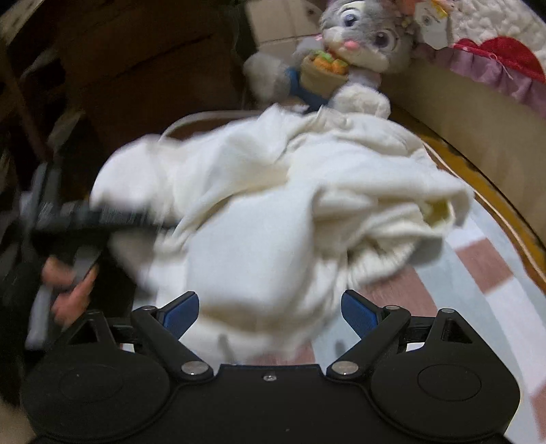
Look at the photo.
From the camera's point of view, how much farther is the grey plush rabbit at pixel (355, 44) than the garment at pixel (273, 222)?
around 0.199 m
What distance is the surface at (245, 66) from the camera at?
around 0.458 m
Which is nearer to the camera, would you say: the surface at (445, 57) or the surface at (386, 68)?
the surface at (445, 57)
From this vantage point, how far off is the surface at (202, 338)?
around 0.207 m
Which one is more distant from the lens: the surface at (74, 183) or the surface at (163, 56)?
the surface at (74, 183)
